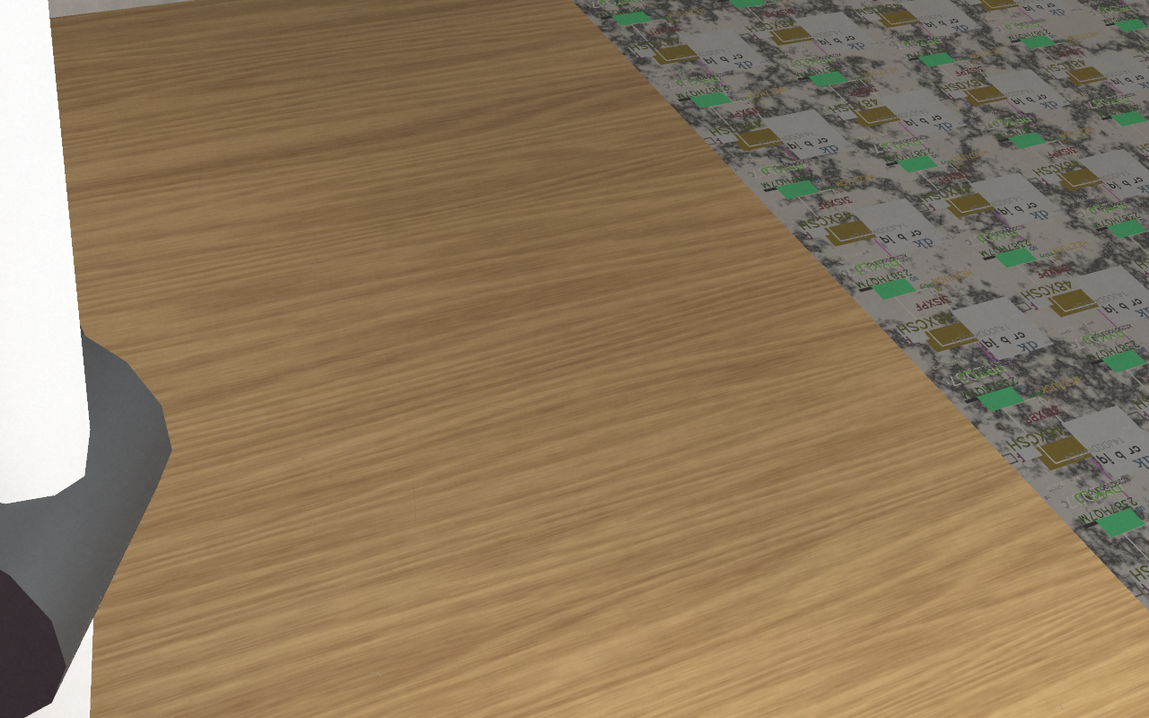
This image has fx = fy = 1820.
closer to camera (the spot at pixel (x=974, y=55) vs the spot at pixel (x=55, y=704)): the spot at pixel (x=55, y=704)
measured depth of the spot at pixel (x=60, y=367): 378 millimeters
depth to the spot at pixel (x=637, y=7): 2546 millimeters
the spot at pixel (x=974, y=55) distance from the spot at pixel (x=90, y=652): 2347 millimeters
deeper object, the spot at pixel (x=502, y=90) vs the spot at pixel (x=75, y=692): the spot at pixel (x=502, y=90)
